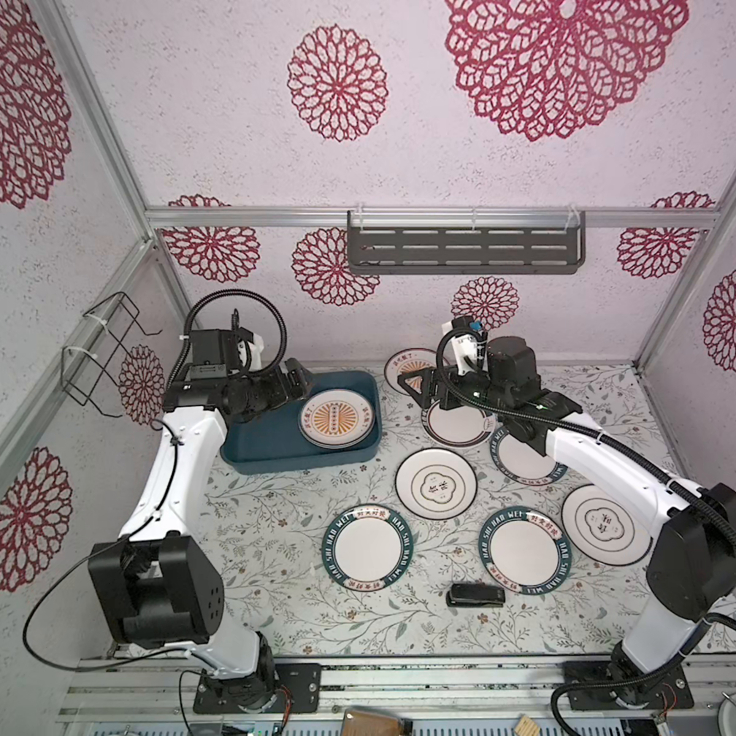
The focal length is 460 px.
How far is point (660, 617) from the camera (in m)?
0.566
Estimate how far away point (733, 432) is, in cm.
95.8
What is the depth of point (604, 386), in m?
1.206
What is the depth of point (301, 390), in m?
0.746
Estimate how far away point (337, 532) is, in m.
0.925
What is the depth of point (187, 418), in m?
0.551
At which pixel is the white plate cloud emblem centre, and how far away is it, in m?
(433, 484), 1.004 m
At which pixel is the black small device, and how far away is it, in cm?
(459, 594), 81.8 cm
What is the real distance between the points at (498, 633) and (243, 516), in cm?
55.9
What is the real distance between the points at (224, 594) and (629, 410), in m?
1.016
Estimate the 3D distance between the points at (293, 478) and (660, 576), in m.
0.745
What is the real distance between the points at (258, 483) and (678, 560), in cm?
81.6
